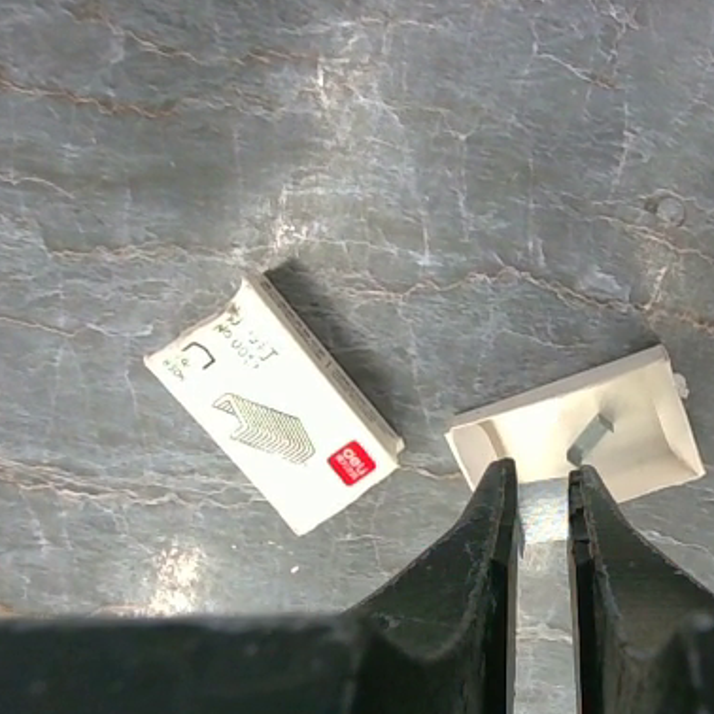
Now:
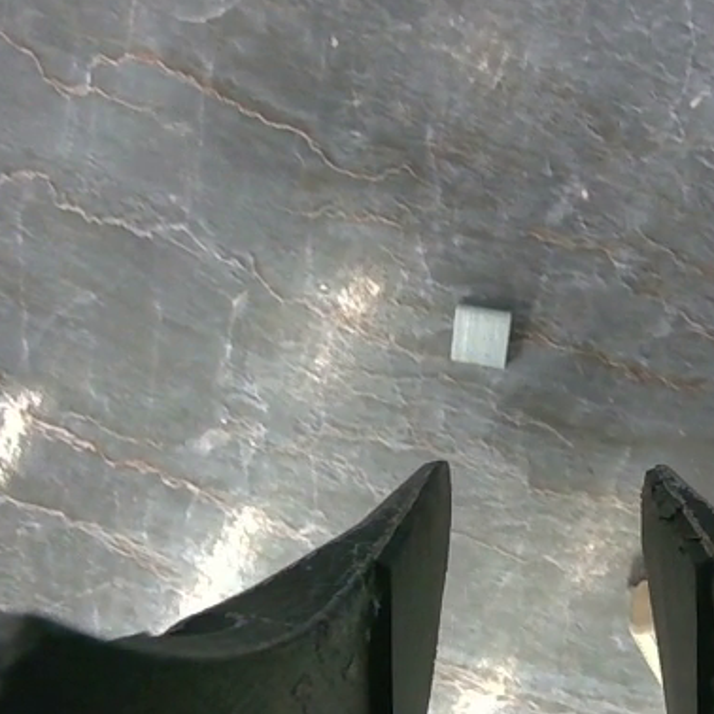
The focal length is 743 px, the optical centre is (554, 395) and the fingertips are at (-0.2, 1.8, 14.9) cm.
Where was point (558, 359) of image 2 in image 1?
[29, 105]
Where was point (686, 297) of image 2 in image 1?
[128, 14]
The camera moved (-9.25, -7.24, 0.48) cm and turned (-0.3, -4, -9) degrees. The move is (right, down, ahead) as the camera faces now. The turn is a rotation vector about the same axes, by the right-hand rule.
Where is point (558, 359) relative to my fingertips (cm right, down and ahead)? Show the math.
Same point in image 1: (29, 105)
Lens distortion: small
With the camera's turn undone = (29, 105) rotated by (0.3, 4, 9) degrees = (151, 42)
Shift in x = 151 - 558 = -407 px
Pixels from centre = 151 - 554 = -403 px
Depth = (focal length * move right - pixels from centre * move ahead) / shift = (743 * (-9.25) - (-403) * 0.48) / (-407) = (-6872.75 - (-193.44)) / (-407) = -6679.31 / (-407) = 16.4 cm
Right of the camera = (x - centre x) * depth / focal length = (558 - 554) * 16.4 / 743 = 0.1 cm
Down from the camera = (y - centre y) * depth / focal length = (359 - 395) * 16.4 / 743 = -0.8 cm
From the fingertips = (right, down, depth) - fingertips = (0.1, -0.8, 16.4) - (-0.2, 1.8, 14.9) = (0.3, -2.6, 1.5) cm
Between the fingers? no
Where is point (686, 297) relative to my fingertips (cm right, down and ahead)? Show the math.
Same point in image 1: (128, 14)
Lens distortion: small
With the camera's turn undone = (128, 14) rotated by (0.3, 4, 9) degrees = (255, -34)
Shift in x = 255 - 686 = -431 px
Pixels from centre = 255 - 554 = -299 px
Depth = (focal length * move right - pixels from centre * move ahead) / shift = (743 * (-9.25) - (-299) * 0.48) / (-431) = (-6872.75 - (-143.52)) / (-431) = -6729.23 / (-431) = 15.6 cm
Right of the camera = (x - centre x) * depth / focal length = (686 - 554) * 15.6 / 743 = 2.8 cm
Down from the camera = (y - centre y) * depth / focal length = (297 - 395) * 15.6 / 743 = -2.1 cm
From the fingertips = (right, down, depth) - fingertips = (2.8, -2.1, 15.6) - (-0.2, 1.8, 14.9) = (3.0, -3.9, 0.7) cm
Between the fingers? no
